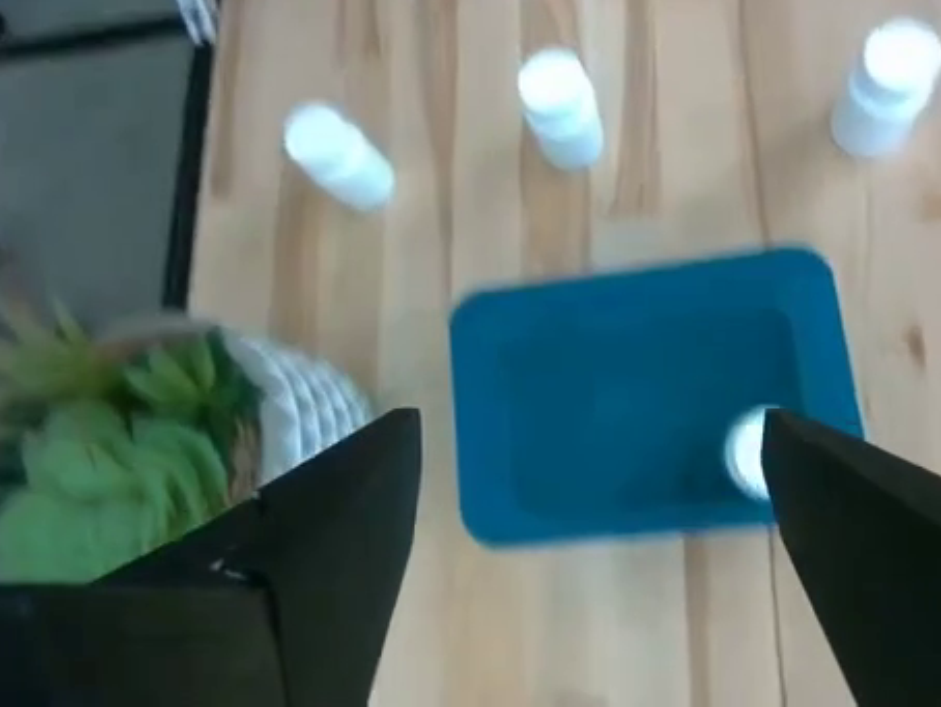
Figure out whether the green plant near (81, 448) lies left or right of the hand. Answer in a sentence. From the hand's current position, the green plant near (81, 448) is to the left.
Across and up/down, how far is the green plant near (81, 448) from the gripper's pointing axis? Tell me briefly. You'd move 18.8 cm left and 7.8 cm down.
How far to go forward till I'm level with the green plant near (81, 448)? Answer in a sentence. Along the tool axis, the green plant near (81, 448) sits beyond the tool tip by 12.8 cm.
